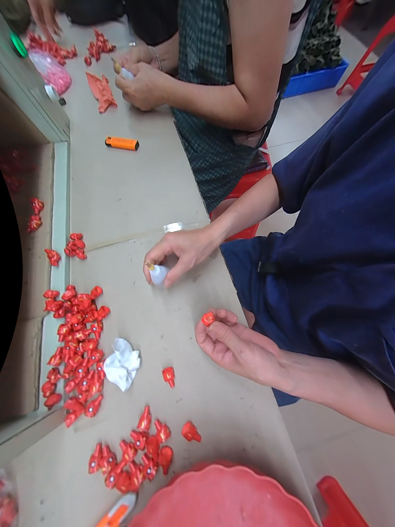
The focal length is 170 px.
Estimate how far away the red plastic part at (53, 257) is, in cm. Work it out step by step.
Opposite edges: (48, 248), (55, 266)
Real size ≈ 3.6 cm
Size in pixels = √((55 − 48)² + (266 − 248)²) = 19 px
Depth = focal length × real size / size in pixels = 170 × 3.6 / 19 = 32.2 cm
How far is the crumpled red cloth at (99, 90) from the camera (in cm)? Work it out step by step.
Opposite edges: (87, 72), (102, 113)
Real size ≈ 12.3 cm
Size in pixels = √((102 − 87)² + (113 − 72)²) = 44 px
Depth = focal length × real size / size in pixels = 170 × 12.3 / 44 = 47.5 cm
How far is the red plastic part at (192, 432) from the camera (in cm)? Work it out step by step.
Opposite edges: (190, 420), (190, 441)
Real size ≈ 2.9 cm
Size in pixels = 441 − 420 = 21 px
Depth = focal length × real size / size in pixels = 170 × 2.9 / 21 = 23.5 cm
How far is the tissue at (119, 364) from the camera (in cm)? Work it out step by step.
Opposite edges: (129, 343), (111, 382)
Real size ≈ 6.4 cm
Size in pixels = √((129 − 111)² + (382 − 343)²) = 43 px
Depth = focal length × real size / size in pixels = 170 × 6.4 / 43 = 25.3 cm
